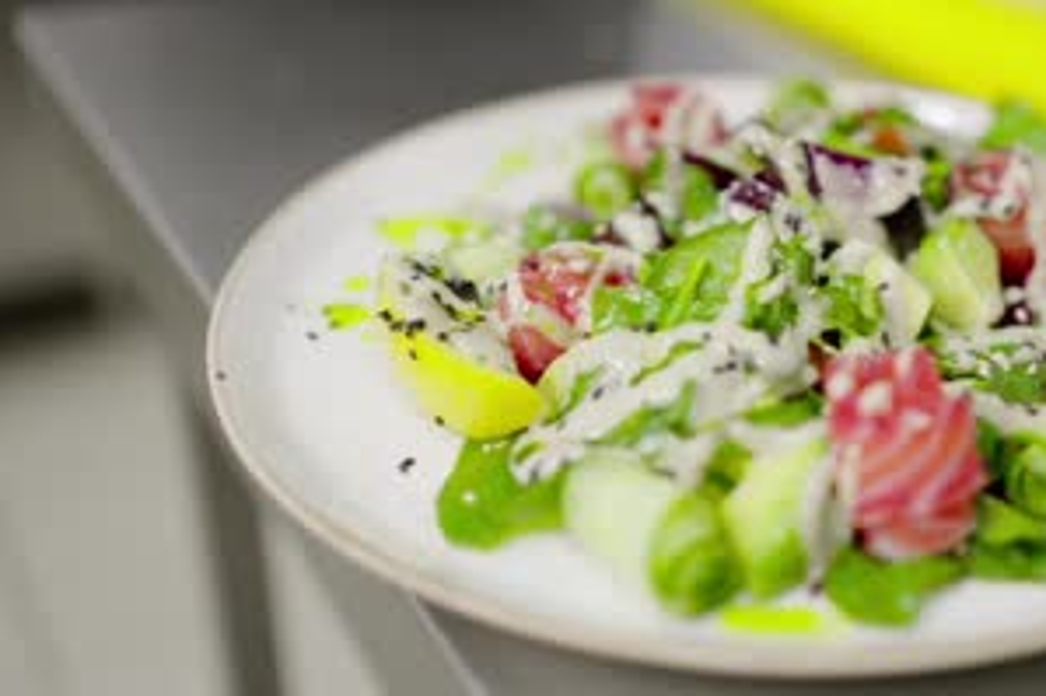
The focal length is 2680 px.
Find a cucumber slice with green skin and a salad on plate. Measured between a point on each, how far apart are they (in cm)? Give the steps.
Cucumber slice with green skin: pixel (652, 533), depth ≈ 59.9 cm
Salad on plate: pixel (806, 354), depth ≈ 65.0 cm
Offset in the image plane ≈ 5.2 cm
Depth offset = 65.0 - 59.9 = 5.1 cm
Straight-line distance = √(offset in the image plane² + depth offset²) = √(5.2² + 5.1²) = 7.3 cm
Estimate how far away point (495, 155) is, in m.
0.835
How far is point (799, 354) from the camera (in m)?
0.646
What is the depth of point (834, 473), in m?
0.610
